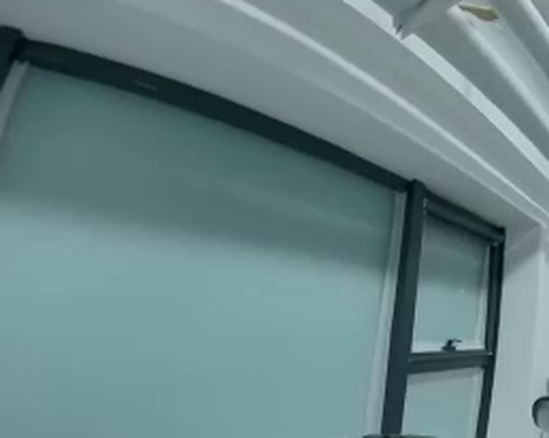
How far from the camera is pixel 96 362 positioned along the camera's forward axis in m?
0.966

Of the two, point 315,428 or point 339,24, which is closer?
point 339,24

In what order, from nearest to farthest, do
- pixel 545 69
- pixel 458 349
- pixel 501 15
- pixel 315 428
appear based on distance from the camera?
pixel 501 15, pixel 545 69, pixel 315 428, pixel 458 349

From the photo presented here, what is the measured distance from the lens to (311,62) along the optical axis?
3.396ft

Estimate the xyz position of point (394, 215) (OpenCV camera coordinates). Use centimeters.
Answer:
(59.7, -2.9, 155.1)

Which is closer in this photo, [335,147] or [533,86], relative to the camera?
[335,147]

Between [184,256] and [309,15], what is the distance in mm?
893

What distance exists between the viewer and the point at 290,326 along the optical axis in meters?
1.244

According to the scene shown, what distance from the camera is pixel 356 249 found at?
142.6cm

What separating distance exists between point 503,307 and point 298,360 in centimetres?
153.4

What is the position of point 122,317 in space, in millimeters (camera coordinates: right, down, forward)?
(-502, 297, 1024)

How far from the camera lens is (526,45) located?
0.798m

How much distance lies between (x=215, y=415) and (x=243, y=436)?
0.482ft

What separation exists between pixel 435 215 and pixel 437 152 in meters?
0.514

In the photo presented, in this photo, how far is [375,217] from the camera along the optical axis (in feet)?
4.916

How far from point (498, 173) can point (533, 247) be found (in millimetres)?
678

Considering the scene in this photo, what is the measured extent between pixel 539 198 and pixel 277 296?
1916 millimetres

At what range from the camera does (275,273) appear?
1.258m

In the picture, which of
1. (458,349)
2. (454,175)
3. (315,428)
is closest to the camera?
(315,428)

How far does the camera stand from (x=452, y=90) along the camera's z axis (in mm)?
1165

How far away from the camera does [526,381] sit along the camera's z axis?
4.689ft

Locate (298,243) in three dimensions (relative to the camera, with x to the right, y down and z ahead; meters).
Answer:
(0.096, 0.098, 1.318)

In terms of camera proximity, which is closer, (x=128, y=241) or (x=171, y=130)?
(x=128, y=241)
